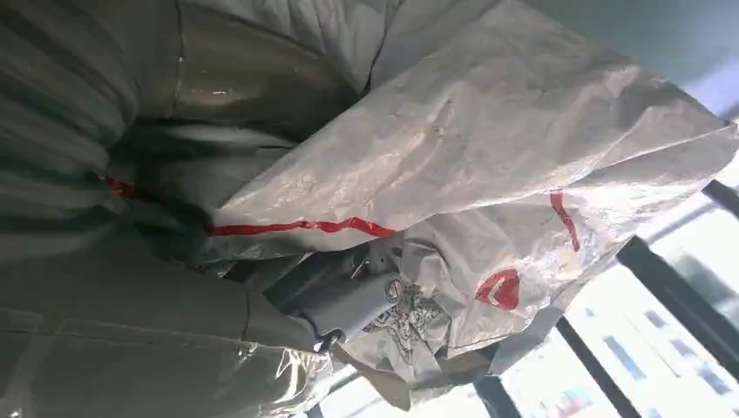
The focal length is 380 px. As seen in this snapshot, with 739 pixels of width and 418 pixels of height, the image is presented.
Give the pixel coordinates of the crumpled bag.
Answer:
(488, 200)

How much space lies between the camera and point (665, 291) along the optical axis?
2.01m

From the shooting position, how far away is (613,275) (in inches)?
86.19

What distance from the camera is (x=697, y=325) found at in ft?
6.20

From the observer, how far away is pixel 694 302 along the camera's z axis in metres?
1.93
